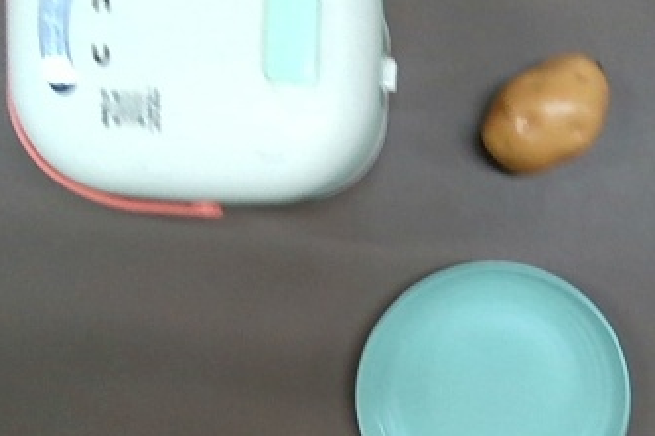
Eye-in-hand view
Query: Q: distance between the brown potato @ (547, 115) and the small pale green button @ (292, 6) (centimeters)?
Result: ~19.6 cm
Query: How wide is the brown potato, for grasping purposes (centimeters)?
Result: ~8.8 cm
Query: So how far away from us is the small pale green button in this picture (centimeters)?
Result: ~36.4 cm
